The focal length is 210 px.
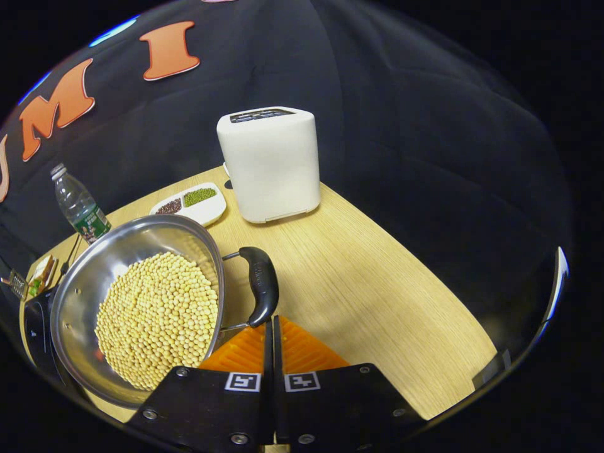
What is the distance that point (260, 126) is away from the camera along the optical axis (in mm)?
178

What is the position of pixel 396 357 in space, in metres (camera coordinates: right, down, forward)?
(0.087, 0.123, 0.123)

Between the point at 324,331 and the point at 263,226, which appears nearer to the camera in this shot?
the point at 324,331

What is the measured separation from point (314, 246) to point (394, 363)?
0.17 metres

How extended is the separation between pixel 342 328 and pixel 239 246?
0.16 metres

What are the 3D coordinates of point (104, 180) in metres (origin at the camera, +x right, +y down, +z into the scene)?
(-0.549, -0.160, 0.345)

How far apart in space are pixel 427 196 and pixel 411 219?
11.2cm

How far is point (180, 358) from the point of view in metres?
0.12

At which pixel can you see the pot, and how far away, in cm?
[143, 308], 16.0 cm

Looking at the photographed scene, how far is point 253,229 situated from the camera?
26.5cm

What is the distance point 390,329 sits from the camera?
146mm

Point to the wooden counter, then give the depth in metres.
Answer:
[370,296], 0.177 metres

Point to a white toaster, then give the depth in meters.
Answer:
(269, 163), 0.206 meters

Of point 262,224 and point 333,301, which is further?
point 262,224

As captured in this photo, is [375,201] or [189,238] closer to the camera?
[189,238]

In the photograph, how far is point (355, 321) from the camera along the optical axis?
0.518ft

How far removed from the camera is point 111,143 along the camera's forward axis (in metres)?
0.31

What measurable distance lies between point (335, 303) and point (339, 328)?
0.03 metres

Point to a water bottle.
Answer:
(79,206)

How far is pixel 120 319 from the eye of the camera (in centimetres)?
14.2

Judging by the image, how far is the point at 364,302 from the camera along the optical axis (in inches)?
6.78
